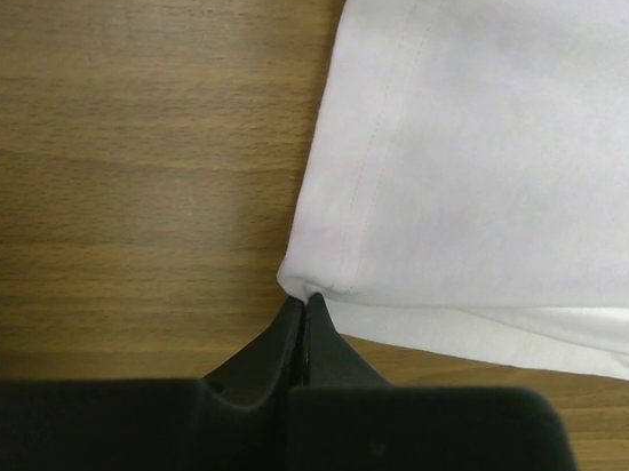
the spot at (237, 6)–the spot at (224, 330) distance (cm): 10.2
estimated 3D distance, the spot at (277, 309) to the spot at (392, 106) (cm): 7.6
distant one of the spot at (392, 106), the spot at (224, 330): spot at (224, 330)
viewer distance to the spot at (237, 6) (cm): 11.8
